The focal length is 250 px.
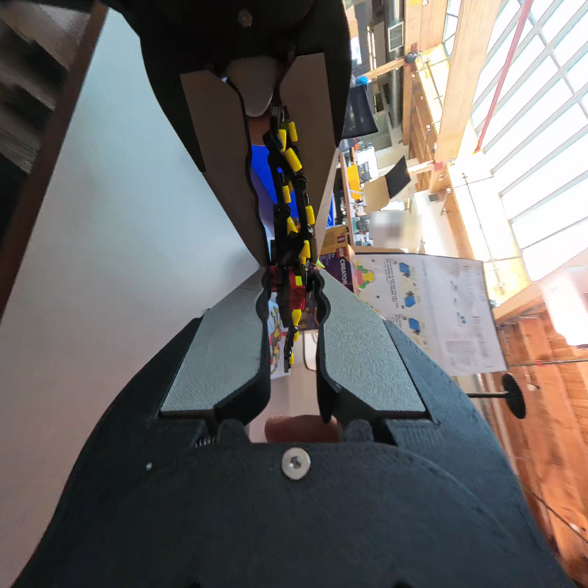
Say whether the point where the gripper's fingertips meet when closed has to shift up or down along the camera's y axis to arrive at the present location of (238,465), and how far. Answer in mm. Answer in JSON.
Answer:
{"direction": "down", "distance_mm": 48}

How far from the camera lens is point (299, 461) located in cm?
5.2

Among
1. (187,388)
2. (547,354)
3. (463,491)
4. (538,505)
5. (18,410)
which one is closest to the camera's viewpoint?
(463,491)

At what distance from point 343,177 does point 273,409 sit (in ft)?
7.510

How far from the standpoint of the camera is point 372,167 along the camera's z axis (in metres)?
4.702

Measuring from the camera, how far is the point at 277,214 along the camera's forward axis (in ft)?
0.405

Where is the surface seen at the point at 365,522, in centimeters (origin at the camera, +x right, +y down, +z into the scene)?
(1.2, 3.9, 4.2)

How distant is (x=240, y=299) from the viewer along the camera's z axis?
0.106 m

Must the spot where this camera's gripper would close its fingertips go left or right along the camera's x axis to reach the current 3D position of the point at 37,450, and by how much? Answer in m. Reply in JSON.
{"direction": "left", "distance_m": 0.140}

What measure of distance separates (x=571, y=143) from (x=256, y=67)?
22.994 feet

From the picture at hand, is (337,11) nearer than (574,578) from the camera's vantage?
Yes

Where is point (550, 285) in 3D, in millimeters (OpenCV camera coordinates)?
(2720, -89, 2616)

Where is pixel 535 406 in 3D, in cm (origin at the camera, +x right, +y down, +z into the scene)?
(442.7, 205.8, 452.3)

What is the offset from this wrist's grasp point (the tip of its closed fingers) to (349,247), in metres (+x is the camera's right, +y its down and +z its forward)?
(0.106, -0.074, 0.316)

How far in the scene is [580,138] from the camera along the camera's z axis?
13.924ft

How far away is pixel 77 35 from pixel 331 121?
1.442 m

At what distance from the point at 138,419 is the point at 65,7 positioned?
38.4 cm

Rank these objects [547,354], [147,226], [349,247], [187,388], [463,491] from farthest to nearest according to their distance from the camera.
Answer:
1. [547,354]
2. [349,247]
3. [147,226]
4. [187,388]
5. [463,491]

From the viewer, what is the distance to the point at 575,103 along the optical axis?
13.741 ft

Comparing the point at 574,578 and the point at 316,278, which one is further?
the point at 574,578

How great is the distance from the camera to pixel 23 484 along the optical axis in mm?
129

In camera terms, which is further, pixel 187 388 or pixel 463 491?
pixel 187 388

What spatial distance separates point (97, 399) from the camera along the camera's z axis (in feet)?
0.545

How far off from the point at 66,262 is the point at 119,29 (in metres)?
0.231

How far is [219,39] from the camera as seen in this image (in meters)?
0.109

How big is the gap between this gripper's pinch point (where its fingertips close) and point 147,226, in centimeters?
15.7

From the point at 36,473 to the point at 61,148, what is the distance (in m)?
0.200
